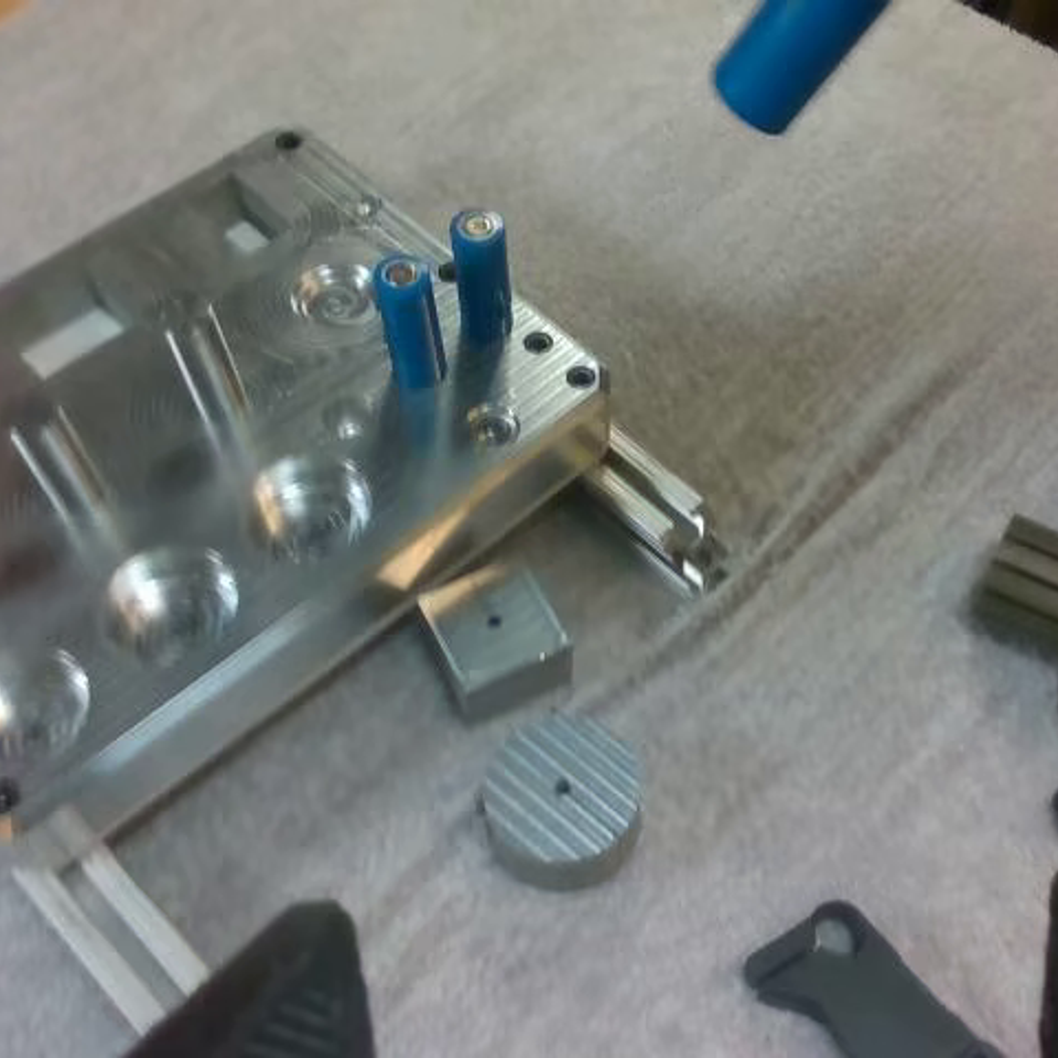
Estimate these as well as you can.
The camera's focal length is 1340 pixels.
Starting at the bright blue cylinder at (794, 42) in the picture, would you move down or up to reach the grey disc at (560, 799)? Down.
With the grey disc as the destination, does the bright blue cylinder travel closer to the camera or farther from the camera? Farther.
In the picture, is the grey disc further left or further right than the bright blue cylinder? Left.
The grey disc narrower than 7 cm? Yes.
